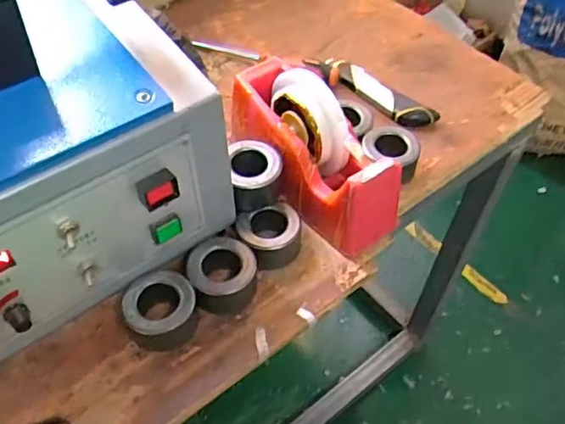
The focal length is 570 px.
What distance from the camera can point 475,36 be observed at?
1571mm

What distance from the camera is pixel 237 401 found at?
3.676ft

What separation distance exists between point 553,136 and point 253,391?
0.938 m

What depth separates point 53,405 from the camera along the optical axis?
458 millimetres

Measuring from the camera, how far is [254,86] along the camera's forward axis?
56.9cm

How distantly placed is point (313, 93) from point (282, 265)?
0.536 feet

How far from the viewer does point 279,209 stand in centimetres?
54.3

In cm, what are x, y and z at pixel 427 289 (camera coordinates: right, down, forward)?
(26.2, 14.0, 102.5)

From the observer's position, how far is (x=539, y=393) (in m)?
1.114

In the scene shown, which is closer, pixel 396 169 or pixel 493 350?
pixel 396 169

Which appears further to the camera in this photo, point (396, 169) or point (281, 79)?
point (281, 79)

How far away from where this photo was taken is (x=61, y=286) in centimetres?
43.4

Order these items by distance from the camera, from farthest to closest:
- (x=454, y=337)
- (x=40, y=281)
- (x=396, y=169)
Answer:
(x=454, y=337) → (x=396, y=169) → (x=40, y=281)

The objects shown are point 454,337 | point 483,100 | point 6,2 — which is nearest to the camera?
point 6,2

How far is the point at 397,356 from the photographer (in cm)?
112.6

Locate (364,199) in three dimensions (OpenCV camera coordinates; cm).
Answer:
(7.2, -1.1, 50.0)

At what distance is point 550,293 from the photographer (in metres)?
1.269

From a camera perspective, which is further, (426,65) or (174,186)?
(426,65)

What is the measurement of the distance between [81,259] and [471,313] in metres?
0.978

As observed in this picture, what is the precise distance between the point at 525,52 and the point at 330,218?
101.1 cm

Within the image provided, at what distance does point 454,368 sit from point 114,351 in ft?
2.750

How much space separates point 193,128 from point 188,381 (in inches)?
8.18

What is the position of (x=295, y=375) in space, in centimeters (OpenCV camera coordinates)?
(2.6, 32.9, 114.3)
